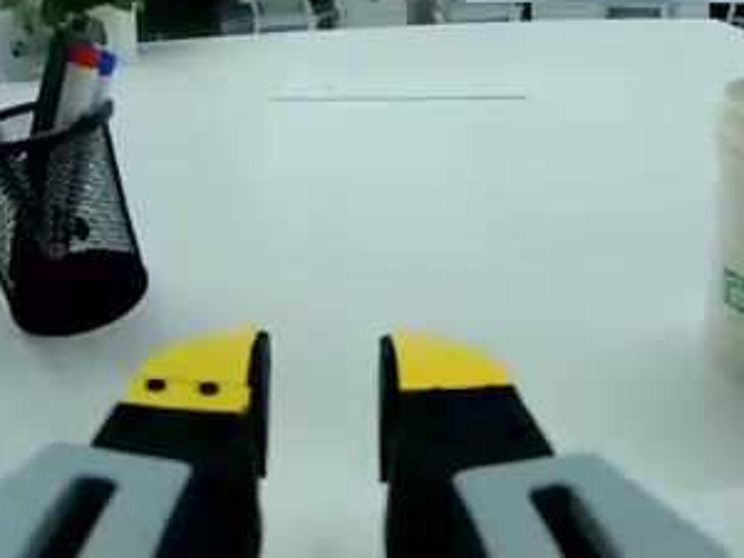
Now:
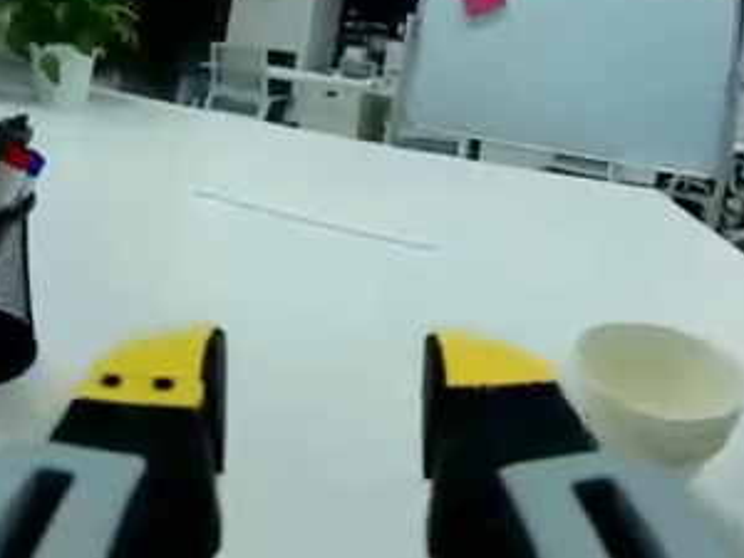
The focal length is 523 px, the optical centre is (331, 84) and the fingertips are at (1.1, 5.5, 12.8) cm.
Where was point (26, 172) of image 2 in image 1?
[97, 71]
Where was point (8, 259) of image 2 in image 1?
[99, 183]
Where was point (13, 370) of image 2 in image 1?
[124, 305]
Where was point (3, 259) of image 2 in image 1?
[93, 184]
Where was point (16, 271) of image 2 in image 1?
[110, 195]
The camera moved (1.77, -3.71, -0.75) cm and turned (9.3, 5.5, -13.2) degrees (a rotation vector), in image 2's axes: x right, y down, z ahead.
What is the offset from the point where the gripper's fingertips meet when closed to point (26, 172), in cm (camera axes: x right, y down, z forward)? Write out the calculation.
In image 1: (97, 71)
Lens distortion: too large to triangulate
Depth by eye ≈ 21.2 cm
Right of the camera ≈ -14.3 cm
Down from the camera ≈ 4.1 cm
From the fingertips = (right, down, depth) − fingertips = (-14.3, 4.1, 21.2) − (1.1, 5.5, 12.8) = (-15.4, -1.4, 8.4) cm
Would the fingertips close on that exact spot? no
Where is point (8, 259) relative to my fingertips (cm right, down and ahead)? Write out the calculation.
In image 1: (99, 183)
Lens distortion: too large to triangulate
Depth by eye ≈ 21.1 cm
Right of the camera ≈ -15.9 cm
Down from the camera ≈ 8.6 cm
From the fingertips = (right, down, depth) − fingertips = (-15.9, 8.6, 21.1) − (1.1, 5.5, 12.8) = (-17.0, 3.1, 8.3) cm
Would the fingertips close on that exact spot? no
